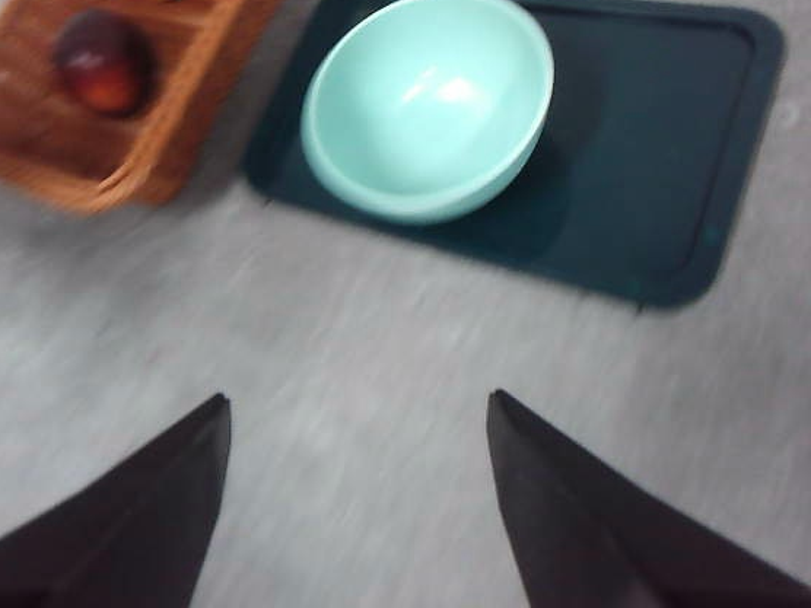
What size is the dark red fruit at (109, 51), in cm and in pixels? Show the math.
Real span ~ 5.9 cm
Opposite edges: (84, 102), (125, 20)
Span in pixels = sqrt((125 - 84)**2 + (102 - 20)**2) = 92 px
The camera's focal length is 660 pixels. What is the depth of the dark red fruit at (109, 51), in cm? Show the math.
Depth = focal length * real span / span in pixels = 660 * 5.9 / 92 = 42.3 cm
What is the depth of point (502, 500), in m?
0.111
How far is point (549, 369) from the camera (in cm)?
30.7
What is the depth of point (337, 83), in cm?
35.2
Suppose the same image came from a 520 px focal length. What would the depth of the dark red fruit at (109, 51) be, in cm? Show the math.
Depth = focal length * real span / span in pixels = 520 * 5.9 / 92 = 33.3 cm
